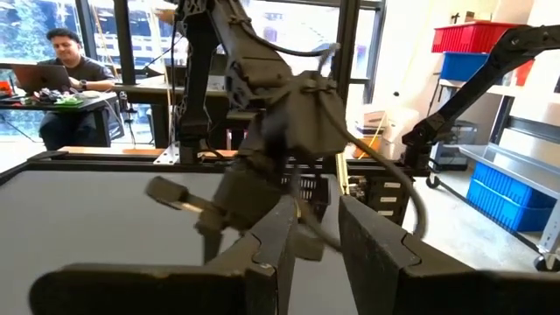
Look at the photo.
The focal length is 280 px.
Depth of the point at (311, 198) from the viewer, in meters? 0.592 m.
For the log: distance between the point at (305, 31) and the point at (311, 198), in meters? 3.058 m.
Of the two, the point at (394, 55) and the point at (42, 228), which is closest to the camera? The point at (42, 228).
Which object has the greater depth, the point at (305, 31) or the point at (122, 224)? The point at (305, 31).
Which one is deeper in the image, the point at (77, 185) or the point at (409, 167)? The point at (409, 167).
